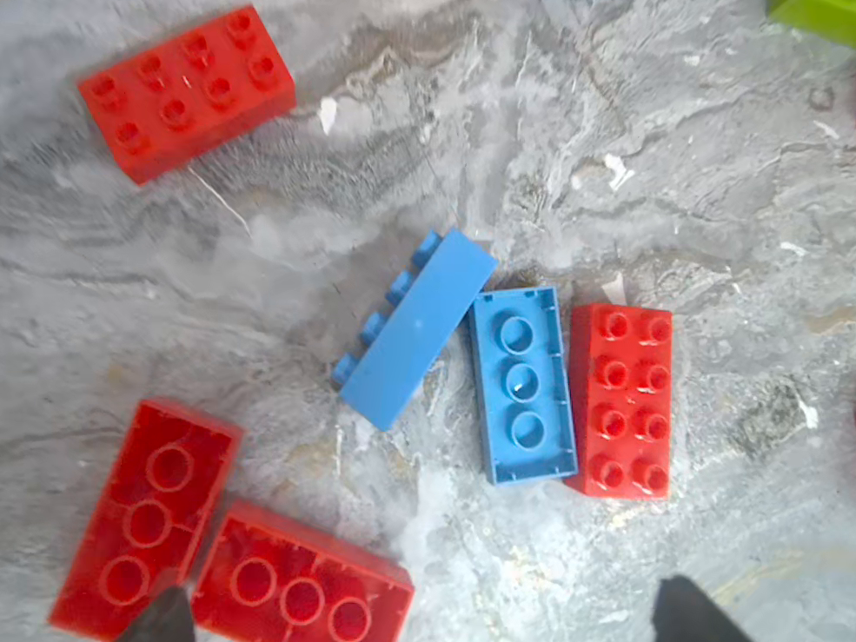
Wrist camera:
Q1. Estimate the real-world distance between the studs-up red brick at (200, 89) and the blue brick at (380, 379).
1. 0.059 m
2. 0.110 m
A1. 2. 0.110 m

Q2. I'm curious how long the studs-up red brick at (200, 89) is.
1. 0.177 m
2. 0.036 m
3. 0.104 m
4. 0.062 m
A2. 4. 0.062 m

